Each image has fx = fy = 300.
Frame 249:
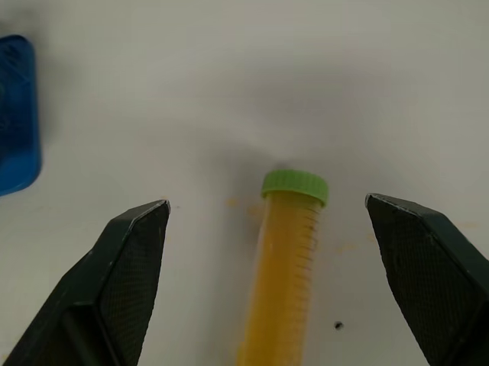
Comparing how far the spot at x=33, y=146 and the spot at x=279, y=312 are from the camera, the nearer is the spot at x=279, y=312.
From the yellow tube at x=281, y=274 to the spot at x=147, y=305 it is 2.9 inches.
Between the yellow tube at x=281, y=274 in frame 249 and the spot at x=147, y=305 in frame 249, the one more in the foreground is the spot at x=147, y=305 in frame 249.
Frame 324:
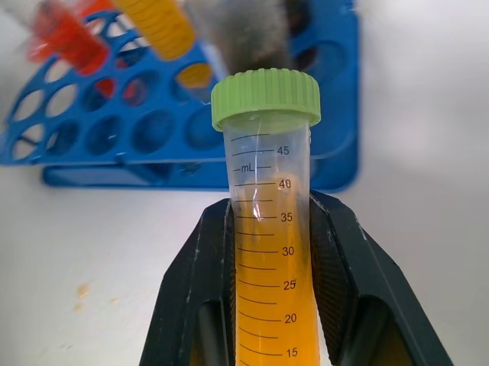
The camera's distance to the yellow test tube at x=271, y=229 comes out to 3.3 inches.
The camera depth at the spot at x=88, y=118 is 7.6 inches.
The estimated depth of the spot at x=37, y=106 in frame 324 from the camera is 8.8 inches.
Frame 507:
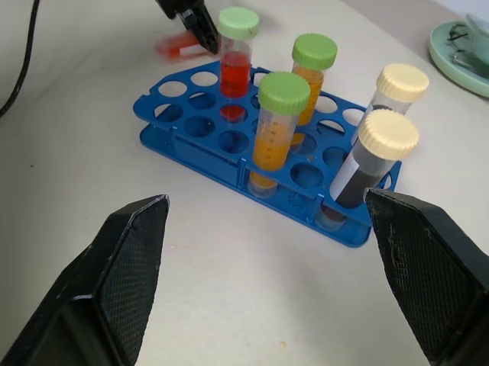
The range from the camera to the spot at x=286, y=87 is 8.1 inches.
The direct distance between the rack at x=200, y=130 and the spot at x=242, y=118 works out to 1.7 inches.
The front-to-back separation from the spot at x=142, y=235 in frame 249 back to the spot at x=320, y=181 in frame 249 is 2.9 inches.
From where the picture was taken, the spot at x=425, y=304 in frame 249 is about 2.8 inches away.
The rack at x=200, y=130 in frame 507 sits 11.2 inches from the camera.
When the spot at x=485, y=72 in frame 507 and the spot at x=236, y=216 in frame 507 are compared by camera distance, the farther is the spot at x=485, y=72 in frame 507.
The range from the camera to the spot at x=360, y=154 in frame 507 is 8.1 inches.
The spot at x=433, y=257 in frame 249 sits 2.6 inches from the camera.
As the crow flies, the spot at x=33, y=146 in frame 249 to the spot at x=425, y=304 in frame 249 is 8.8 inches.
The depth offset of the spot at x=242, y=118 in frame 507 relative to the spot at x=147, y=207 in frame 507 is 8.4 inches.
